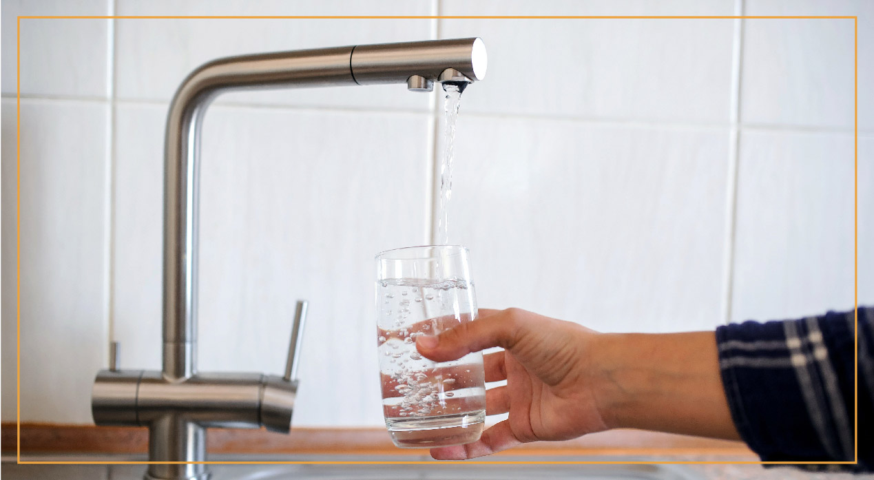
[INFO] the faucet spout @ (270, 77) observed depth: 0.596 m
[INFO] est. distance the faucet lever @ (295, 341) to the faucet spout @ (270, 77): 0.193 m
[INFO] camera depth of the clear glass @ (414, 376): 0.533 m
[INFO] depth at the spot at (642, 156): 0.788 m
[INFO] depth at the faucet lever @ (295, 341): 0.664 m
